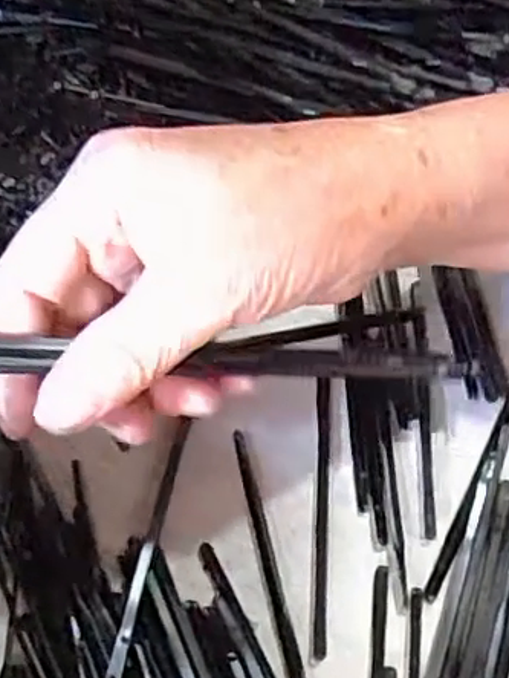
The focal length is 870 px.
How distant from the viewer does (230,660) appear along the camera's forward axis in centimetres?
24.0

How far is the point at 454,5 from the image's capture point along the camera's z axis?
14.66 inches

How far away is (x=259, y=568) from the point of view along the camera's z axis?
26.1cm

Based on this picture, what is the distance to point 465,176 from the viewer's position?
0.24 meters

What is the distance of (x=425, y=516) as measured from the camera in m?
0.27

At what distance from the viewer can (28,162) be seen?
36.0 centimetres

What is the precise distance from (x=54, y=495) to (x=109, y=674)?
0.07 m

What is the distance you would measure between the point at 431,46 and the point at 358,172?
6.06 inches

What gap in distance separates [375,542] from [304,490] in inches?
1.13

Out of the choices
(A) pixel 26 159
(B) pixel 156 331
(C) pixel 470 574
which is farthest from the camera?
(A) pixel 26 159

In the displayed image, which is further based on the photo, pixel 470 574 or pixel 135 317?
pixel 470 574

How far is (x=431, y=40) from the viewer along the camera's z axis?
0.36m

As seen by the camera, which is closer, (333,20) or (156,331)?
(156,331)

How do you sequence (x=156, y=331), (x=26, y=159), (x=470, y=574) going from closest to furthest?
(x=156, y=331) → (x=470, y=574) → (x=26, y=159)

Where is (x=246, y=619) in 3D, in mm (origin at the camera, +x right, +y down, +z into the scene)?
(-2, 83, 250)

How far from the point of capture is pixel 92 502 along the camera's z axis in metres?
0.28

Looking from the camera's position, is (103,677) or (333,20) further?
(333,20)

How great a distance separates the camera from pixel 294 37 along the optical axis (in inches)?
14.33

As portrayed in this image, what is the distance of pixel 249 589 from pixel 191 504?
0.04 m

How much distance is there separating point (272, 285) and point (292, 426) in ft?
0.26

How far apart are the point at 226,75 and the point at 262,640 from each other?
0.736 ft

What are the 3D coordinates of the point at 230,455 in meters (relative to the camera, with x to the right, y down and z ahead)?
(-0.008, 0.038, 0.283)

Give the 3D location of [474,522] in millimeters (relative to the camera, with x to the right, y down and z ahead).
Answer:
(68, 57, 263)
